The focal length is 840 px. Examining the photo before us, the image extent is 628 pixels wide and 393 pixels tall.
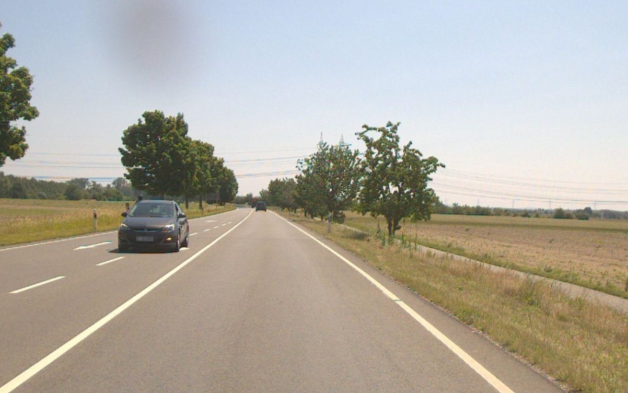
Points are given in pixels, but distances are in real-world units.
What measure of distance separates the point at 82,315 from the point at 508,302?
6.92 meters

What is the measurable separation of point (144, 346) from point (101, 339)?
0.74m

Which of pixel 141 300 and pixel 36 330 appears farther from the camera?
pixel 141 300

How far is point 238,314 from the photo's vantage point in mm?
11453

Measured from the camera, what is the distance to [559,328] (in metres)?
11.0

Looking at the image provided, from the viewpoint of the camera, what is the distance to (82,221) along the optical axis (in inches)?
1779

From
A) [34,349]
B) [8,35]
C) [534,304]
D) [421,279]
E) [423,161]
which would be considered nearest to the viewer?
[34,349]

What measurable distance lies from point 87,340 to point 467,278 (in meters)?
11.7

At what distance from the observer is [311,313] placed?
11701 mm

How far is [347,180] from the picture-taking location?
70578 millimetres

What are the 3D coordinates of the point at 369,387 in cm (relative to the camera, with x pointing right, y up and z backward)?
(47, -152, -706)

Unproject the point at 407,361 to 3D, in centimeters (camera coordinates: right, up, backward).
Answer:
(91, -154, -827)

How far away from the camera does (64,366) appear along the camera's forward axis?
784cm

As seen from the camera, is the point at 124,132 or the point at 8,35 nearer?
the point at 8,35

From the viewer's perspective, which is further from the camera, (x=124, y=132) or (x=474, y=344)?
(x=124, y=132)

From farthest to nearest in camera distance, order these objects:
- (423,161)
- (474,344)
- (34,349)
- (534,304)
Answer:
(423,161)
(534,304)
(474,344)
(34,349)

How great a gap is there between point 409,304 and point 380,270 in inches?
259

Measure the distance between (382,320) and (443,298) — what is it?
8.54ft

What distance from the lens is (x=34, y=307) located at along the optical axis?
11964 mm

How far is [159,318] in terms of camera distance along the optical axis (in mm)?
11131

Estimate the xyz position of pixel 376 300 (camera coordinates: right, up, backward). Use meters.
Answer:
(0.99, -1.57, -13.36)

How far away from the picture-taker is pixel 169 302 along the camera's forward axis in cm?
1272

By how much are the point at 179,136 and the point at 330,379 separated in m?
72.7
